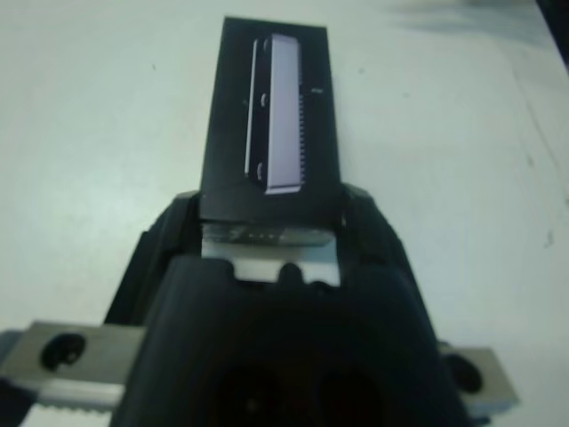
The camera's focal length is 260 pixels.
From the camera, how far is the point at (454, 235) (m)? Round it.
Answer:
0.14 m
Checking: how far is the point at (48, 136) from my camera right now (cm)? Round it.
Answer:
13 cm
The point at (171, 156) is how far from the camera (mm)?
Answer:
133 mm
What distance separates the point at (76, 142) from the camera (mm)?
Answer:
129 mm
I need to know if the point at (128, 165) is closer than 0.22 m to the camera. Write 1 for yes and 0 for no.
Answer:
1
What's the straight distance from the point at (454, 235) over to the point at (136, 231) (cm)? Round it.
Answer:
16 cm
